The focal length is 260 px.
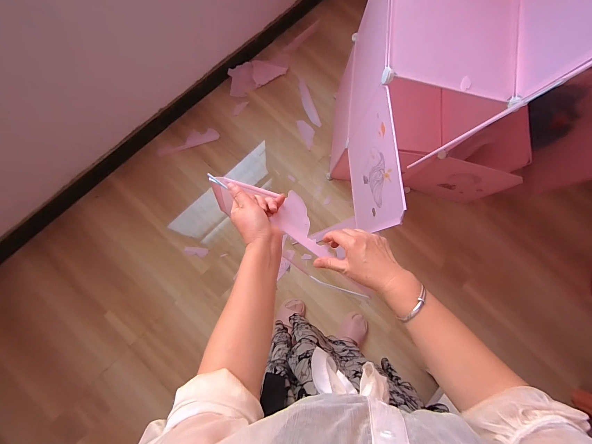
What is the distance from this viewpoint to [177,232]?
118.1 centimetres

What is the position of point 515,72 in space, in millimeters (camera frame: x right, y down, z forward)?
(589, -401, 689)

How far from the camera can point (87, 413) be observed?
103.8 centimetres

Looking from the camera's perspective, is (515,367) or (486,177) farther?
(515,367)

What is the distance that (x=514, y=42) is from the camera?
27.18 inches

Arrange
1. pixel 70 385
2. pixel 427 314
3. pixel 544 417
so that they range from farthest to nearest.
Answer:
pixel 70 385 > pixel 427 314 > pixel 544 417

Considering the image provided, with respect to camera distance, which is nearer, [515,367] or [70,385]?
[70,385]

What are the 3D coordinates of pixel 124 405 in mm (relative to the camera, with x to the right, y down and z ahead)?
(-705, 755, 1053)

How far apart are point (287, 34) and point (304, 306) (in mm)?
1485

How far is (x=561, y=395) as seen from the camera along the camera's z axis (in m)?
1.228

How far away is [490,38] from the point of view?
0.729 metres

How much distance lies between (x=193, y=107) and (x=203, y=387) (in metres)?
1.368

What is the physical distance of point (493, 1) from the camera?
27.71 inches

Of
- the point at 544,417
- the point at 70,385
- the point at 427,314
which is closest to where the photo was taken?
the point at 544,417

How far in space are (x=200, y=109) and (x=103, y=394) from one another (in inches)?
53.22

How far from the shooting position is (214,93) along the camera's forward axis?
1344mm

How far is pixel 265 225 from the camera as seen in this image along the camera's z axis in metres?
0.359

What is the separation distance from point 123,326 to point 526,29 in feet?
5.595

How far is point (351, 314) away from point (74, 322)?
119.8 centimetres

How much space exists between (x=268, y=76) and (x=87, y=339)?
1509 mm

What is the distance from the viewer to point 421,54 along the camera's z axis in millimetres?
845

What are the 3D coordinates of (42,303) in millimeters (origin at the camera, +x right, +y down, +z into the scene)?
(-1062, 342, 1074)

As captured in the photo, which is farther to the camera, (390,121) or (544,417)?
(390,121)
